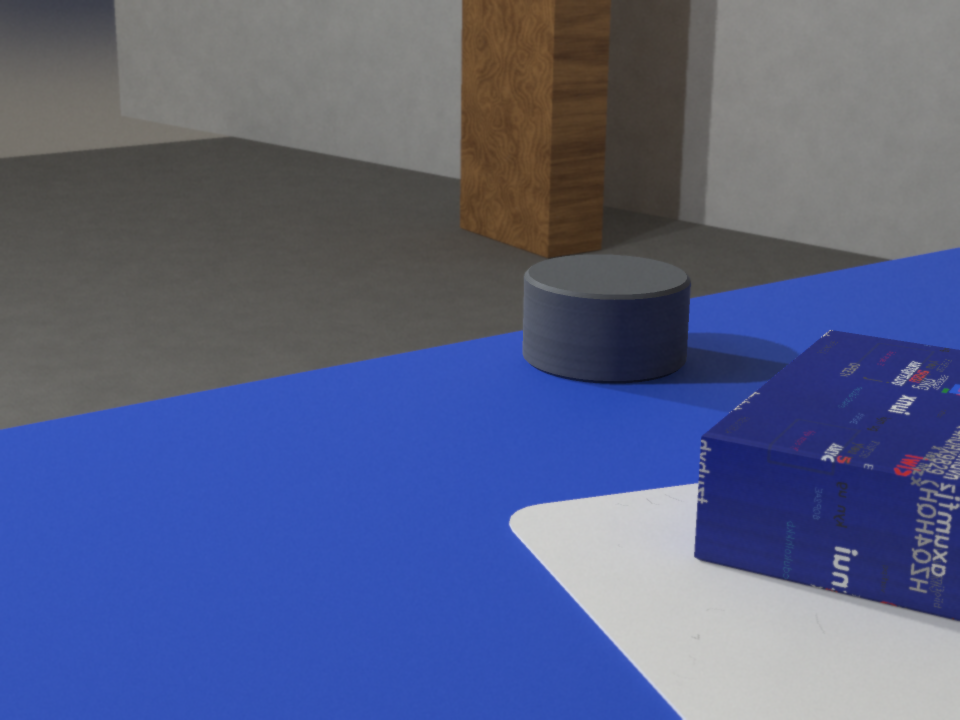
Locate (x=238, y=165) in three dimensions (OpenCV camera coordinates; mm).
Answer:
(-714, -575, 4539)

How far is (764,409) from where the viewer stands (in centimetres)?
31.1

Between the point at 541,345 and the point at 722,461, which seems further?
the point at 541,345

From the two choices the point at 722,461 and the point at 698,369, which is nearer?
the point at 722,461

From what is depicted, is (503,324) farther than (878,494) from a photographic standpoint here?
Yes

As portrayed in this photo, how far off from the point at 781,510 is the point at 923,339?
0.180 metres

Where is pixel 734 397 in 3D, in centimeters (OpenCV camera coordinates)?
(6.7, 1.0, 40.3)

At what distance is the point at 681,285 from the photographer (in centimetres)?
41.5

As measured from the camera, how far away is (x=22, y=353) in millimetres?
2790

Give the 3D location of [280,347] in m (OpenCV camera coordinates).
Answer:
(-0.370, -0.023, 2.844)

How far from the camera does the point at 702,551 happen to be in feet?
0.999

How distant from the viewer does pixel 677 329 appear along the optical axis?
0.416m

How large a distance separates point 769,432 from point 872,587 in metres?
0.035

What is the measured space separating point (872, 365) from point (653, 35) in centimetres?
361.4

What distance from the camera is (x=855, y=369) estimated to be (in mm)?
336

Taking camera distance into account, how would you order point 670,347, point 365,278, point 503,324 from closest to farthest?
point 670,347 < point 503,324 < point 365,278

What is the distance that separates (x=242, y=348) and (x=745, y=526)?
2585 mm

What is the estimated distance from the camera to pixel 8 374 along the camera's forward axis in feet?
8.778

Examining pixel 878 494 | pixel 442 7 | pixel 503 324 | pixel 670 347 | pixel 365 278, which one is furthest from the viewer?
pixel 442 7

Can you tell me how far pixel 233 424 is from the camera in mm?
378

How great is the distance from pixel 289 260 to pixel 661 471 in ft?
10.363

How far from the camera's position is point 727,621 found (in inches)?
11.09

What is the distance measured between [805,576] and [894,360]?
0.070m
